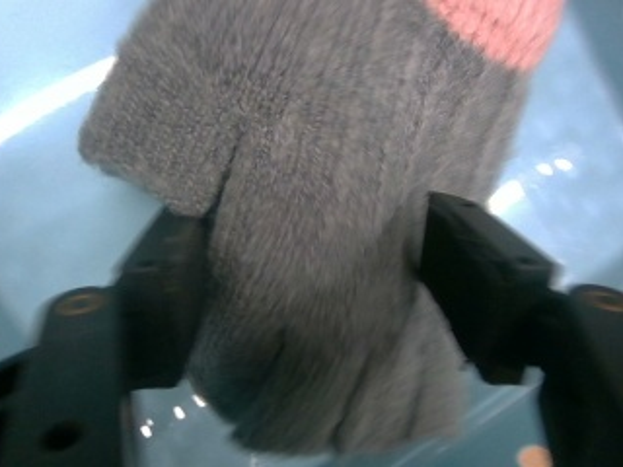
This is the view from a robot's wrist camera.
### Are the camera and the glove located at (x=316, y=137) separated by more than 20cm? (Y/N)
N

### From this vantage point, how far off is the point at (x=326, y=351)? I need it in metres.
0.101

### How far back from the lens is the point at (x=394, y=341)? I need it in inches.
4.1

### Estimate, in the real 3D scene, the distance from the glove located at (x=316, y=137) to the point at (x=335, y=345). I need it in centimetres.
4.9

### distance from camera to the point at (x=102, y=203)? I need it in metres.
0.127

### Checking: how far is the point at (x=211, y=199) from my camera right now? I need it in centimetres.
9.5

